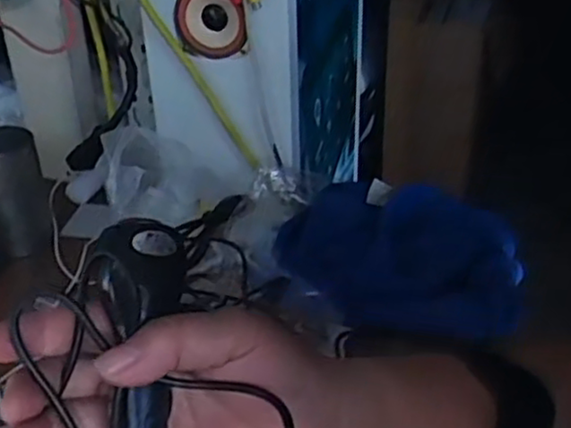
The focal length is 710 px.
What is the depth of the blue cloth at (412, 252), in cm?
59.6
